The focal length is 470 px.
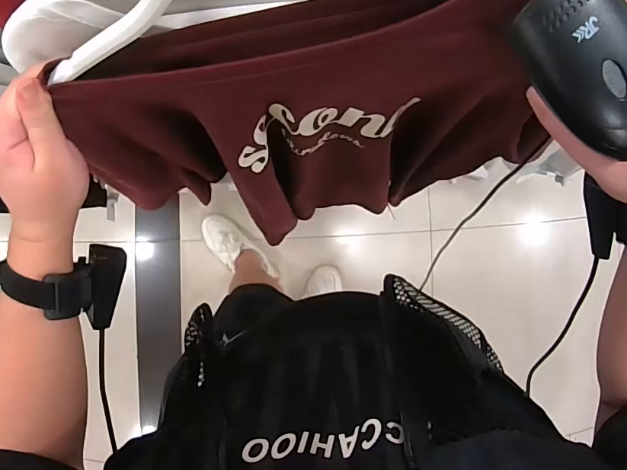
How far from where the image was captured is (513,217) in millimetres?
1455

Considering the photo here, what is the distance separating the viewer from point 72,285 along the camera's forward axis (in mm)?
322

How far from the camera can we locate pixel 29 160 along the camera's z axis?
0.826 ft

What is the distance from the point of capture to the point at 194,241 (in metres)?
1.38

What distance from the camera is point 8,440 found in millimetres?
281

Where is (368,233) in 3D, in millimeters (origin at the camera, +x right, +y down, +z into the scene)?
(167, -3, 1421)

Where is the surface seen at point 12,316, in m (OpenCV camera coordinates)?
(-0.218, 0.067, 0.293)

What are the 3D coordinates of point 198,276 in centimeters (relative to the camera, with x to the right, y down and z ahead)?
(-33.8, 12.7, 136.8)

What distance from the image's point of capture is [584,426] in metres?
0.35

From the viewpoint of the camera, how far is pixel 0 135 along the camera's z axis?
238 mm

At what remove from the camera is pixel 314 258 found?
136.2cm

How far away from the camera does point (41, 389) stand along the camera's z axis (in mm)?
301
